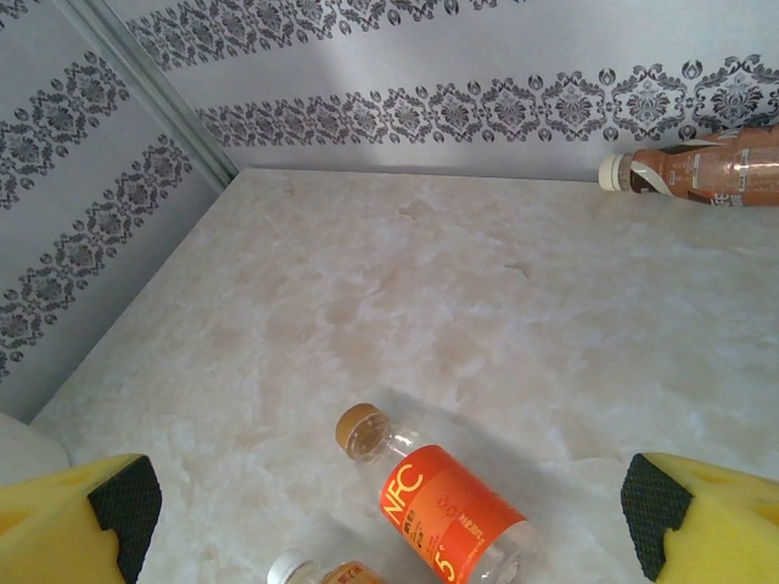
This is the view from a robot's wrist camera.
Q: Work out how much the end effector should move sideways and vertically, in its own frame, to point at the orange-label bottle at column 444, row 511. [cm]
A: right by 3.1 cm / down by 15.5 cm
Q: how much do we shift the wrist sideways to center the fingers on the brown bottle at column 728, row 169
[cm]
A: right by 24.9 cm
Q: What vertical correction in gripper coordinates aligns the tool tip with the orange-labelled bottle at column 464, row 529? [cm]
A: down by 15.5 cm
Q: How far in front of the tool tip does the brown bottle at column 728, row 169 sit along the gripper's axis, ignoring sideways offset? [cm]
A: 28.3 cm
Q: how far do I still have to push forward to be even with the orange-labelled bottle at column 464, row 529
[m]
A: 0.110 m
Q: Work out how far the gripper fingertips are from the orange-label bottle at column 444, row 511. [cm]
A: 20.0 cm
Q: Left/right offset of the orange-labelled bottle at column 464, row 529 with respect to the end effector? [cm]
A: right by 4.1 cm
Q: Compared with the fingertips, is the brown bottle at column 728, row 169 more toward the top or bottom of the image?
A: top
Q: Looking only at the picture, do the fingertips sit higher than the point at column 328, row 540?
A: yes
